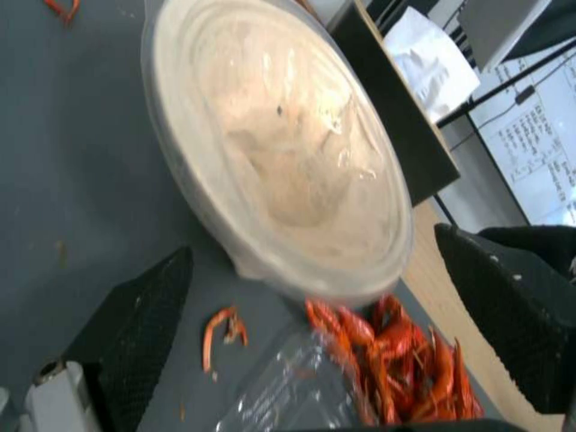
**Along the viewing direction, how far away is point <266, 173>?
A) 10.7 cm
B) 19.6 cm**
B

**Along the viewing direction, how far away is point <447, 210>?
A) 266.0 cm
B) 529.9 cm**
A

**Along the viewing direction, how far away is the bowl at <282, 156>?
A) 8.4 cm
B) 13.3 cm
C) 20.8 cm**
C

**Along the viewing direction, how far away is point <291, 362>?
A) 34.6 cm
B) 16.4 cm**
B

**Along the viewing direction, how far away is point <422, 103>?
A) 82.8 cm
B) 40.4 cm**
B

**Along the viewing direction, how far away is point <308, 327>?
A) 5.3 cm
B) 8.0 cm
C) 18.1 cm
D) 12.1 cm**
C

